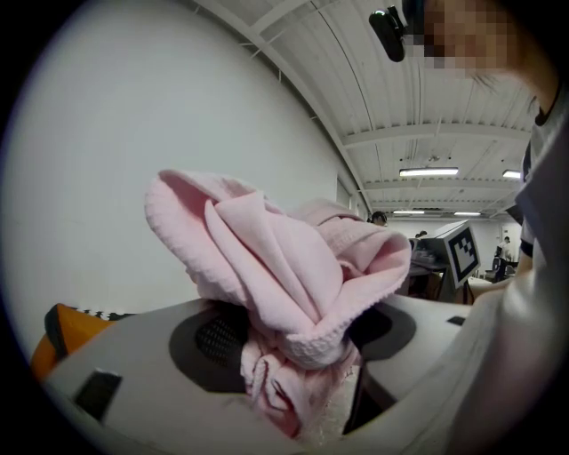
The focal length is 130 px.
> Could you estimate how far the spot at pixel (180, 268) is from the camera?
56.1cm
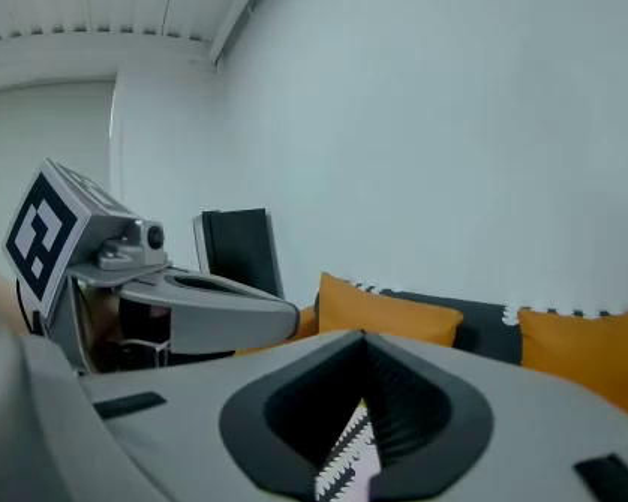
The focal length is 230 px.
> Could you estimate how far the spot at pixel (221, 111) is from the camera?
198.7cm
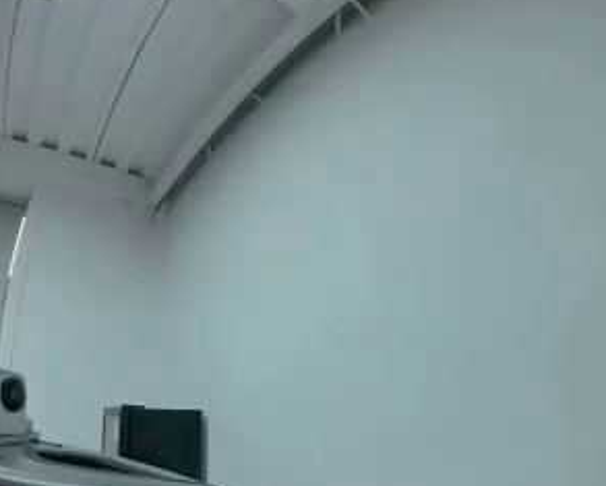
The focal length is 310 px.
> Could you estimate how far the spot at pixel (54, 319) is from the camera?
169.2cm
